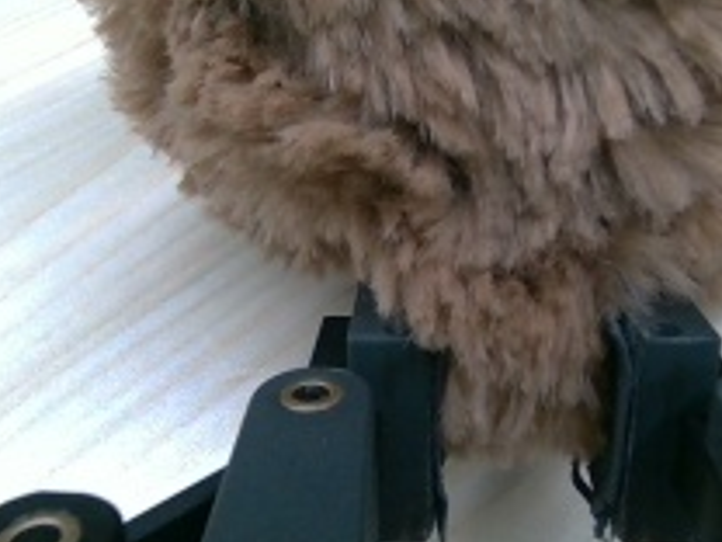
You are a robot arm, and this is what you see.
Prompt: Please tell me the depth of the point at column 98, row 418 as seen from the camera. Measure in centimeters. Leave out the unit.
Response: 14.0

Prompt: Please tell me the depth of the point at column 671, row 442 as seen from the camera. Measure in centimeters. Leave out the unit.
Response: 7.7

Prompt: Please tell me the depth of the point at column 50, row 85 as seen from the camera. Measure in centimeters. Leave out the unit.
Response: 20.5

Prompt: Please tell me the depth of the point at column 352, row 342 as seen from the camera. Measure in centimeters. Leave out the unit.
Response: 7.9

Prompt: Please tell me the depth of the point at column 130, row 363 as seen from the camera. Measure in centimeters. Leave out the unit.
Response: 14.6

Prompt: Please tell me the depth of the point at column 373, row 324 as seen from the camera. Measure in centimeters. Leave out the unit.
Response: 8.0

